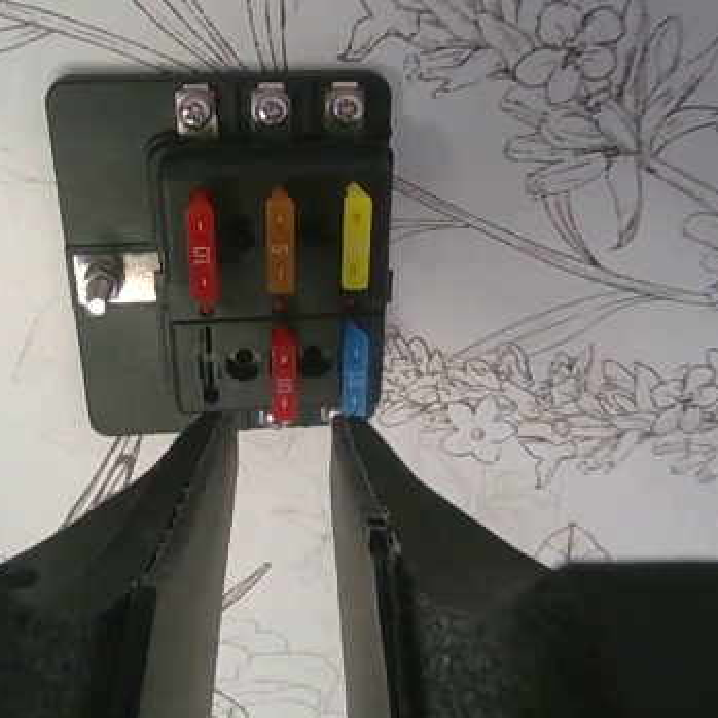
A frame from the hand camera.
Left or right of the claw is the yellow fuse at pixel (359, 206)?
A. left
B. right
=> B.
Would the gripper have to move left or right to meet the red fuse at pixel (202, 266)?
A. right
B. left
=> B.
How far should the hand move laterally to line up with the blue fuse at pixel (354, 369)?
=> 1.9 centimetres right
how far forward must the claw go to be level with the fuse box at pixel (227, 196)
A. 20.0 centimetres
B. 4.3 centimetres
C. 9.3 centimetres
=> B.
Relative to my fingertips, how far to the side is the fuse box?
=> 0.8 centimetres left
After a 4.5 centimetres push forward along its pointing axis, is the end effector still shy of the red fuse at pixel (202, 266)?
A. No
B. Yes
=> A.
